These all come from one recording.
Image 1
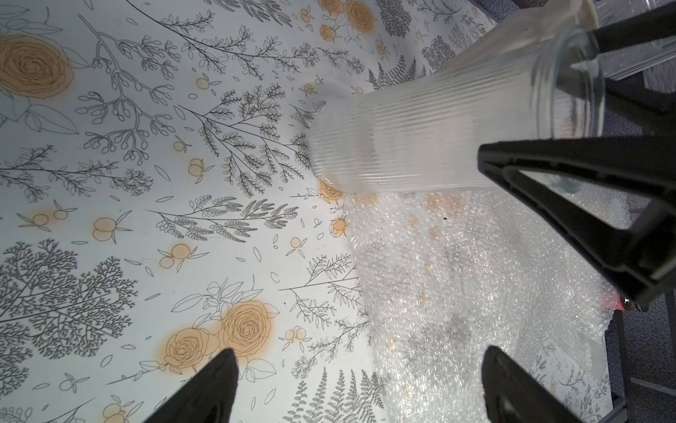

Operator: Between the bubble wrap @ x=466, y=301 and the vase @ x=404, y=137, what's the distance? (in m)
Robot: 0.269 m
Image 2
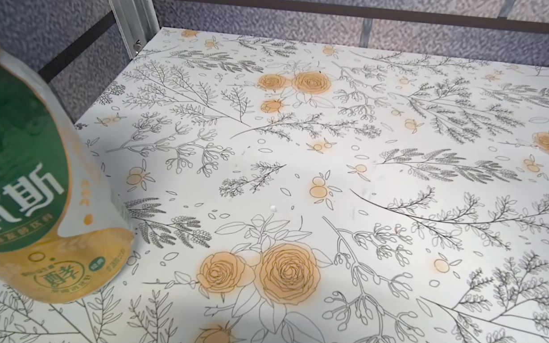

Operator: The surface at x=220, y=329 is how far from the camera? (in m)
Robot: 0.157 m
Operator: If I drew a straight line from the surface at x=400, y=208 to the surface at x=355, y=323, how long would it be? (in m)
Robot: 0.088 m
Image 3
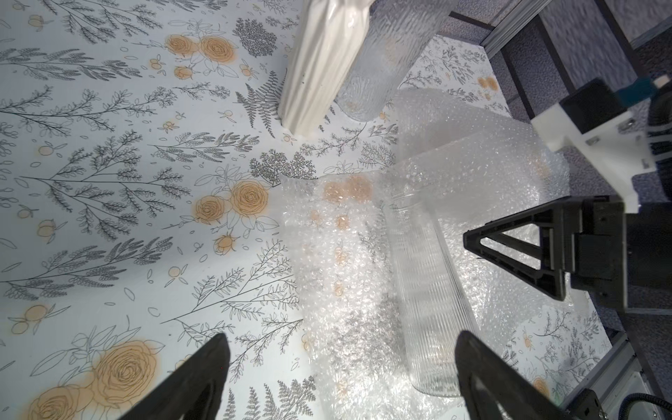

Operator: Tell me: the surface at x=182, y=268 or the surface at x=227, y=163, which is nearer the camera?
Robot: the surface at x=182, y=268
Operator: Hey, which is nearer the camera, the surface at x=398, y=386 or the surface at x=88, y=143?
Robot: the surface at x=88, y=143
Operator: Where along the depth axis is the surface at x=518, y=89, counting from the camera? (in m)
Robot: 0.637 m
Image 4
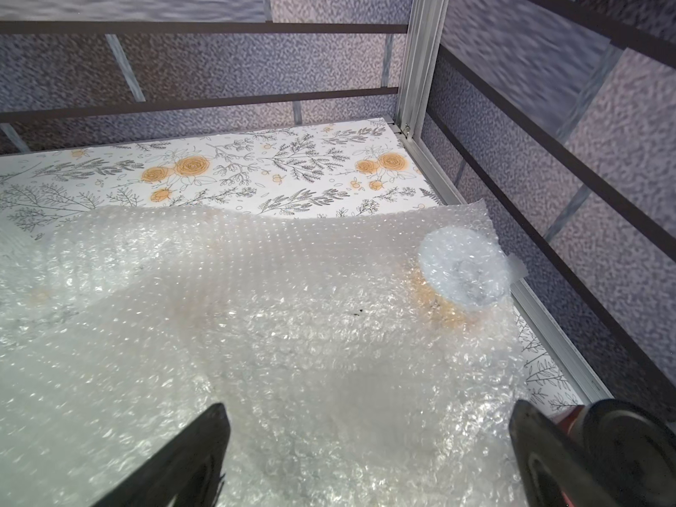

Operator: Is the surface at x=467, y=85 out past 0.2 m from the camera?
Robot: yep
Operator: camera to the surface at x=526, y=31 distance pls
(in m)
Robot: 0.289 m
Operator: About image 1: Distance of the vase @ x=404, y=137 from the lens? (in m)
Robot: 0.183 m
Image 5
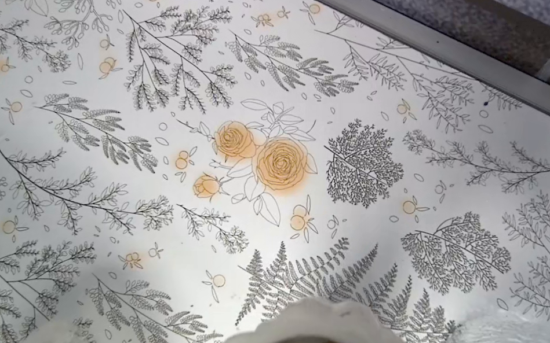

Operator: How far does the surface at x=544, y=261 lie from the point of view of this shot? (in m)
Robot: 0.255 m
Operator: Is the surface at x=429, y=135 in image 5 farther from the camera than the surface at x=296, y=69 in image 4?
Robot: nope
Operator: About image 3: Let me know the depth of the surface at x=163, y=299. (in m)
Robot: 0.213 m
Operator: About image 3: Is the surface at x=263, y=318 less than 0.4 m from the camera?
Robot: yep
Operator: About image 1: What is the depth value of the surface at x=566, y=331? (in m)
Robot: 0.462 m
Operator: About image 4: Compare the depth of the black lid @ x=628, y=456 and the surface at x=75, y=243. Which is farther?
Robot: the surface at x=75, y=243
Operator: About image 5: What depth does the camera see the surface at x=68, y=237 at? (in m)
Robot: 0.296 m
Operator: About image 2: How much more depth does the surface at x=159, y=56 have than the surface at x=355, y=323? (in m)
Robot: 0.196 m
